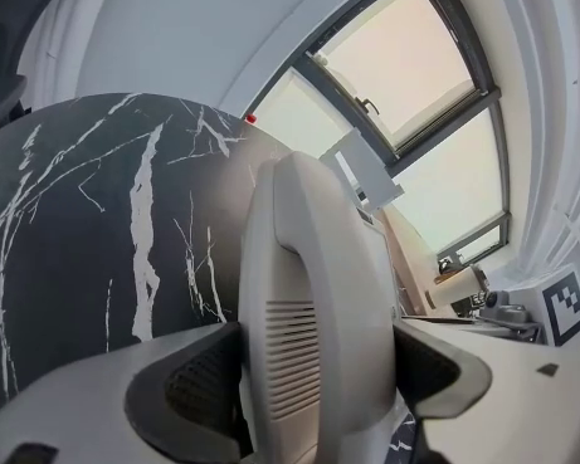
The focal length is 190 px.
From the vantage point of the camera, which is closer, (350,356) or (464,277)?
(350,356)

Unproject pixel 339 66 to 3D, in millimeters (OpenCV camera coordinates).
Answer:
(225, -853, 762)

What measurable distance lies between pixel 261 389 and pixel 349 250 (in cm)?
8.8

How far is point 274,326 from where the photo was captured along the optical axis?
9.6 cm

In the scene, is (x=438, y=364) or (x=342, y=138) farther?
(x=342, y=138)

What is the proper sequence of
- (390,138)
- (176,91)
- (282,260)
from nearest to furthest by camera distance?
1. (282,260)
2. (176,91)
3. (390,138)

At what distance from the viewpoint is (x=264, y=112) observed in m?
0.936

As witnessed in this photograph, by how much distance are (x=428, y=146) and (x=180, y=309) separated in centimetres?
136.4

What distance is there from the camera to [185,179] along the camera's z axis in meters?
0.200

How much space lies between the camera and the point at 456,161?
1.037 m

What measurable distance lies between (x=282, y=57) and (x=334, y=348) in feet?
2.595

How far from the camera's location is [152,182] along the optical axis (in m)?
0.170

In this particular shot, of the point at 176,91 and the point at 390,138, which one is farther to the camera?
the point at 390,138

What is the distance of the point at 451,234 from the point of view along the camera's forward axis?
1651mm

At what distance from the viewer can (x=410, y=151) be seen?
3.233 ft

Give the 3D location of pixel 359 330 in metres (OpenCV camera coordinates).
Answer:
(0.029, 0.044, 0.075)

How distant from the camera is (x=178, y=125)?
9.21 inches

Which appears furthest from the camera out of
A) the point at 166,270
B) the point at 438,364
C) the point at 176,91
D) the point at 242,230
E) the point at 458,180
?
the point at 458,180

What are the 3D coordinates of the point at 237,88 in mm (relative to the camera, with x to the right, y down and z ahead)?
(-207, -523, 599)

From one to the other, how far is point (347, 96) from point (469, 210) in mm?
1656

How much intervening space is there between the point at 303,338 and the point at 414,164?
1397 mm

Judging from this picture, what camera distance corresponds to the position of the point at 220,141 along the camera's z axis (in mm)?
280

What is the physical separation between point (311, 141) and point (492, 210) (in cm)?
208.5
